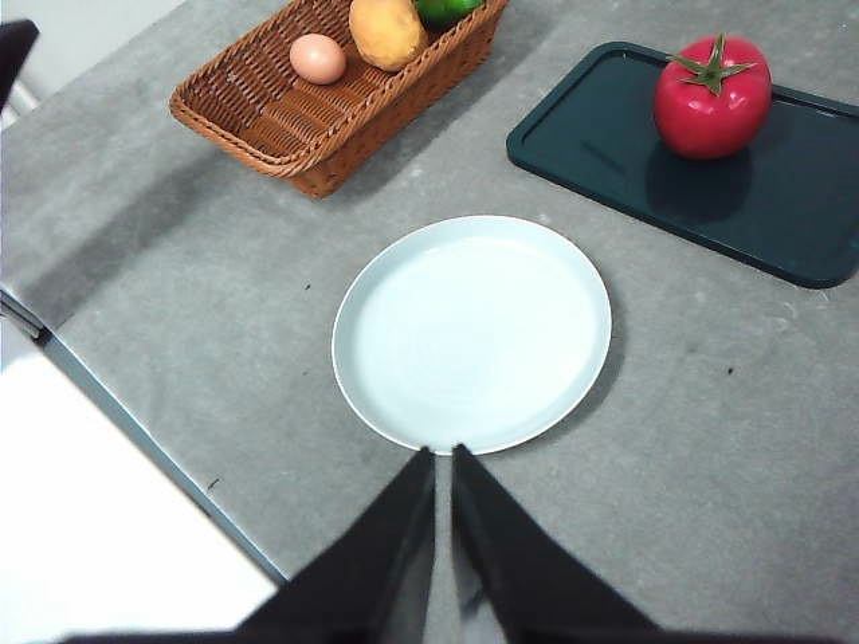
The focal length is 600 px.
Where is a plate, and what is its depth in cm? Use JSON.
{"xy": [470, 332], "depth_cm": 41.1}
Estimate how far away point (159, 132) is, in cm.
63.1
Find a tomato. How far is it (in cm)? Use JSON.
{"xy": [712, 94], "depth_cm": 39.7}
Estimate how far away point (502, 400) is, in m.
0.378
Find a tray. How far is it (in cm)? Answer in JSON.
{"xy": [792, 201], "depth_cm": 41.2}
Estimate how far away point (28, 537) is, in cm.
40.2
